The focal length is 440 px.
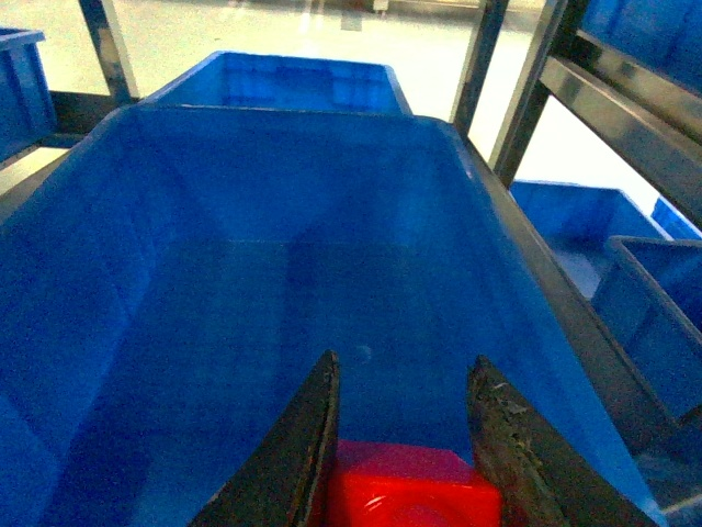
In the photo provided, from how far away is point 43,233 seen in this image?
289mm

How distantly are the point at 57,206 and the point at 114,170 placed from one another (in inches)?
3.55

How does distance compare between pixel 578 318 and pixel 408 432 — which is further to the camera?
pixel 578 318

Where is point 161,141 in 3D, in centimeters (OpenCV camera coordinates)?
(-19.7, -13.4, 44.4)

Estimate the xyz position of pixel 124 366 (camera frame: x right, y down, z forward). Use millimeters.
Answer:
(-202, 81, 383)

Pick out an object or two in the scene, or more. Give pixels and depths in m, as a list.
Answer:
- small glossy red plastic brick [411, 497]: 0.073 m

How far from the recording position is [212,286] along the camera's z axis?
1.547ft

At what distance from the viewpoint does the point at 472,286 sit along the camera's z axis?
33.7 cm

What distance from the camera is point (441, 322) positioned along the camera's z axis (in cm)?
44.3

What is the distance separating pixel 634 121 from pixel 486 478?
0.610 m

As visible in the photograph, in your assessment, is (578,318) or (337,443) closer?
(337,443)

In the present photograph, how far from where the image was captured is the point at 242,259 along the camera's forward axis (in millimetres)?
506

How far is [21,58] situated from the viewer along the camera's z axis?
0.729m

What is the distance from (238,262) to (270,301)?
70mm

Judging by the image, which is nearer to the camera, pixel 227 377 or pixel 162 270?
pixel 227 377

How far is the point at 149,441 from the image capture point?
13.15 inches

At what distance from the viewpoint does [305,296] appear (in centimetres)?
47.7

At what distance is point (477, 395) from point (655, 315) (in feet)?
2.029
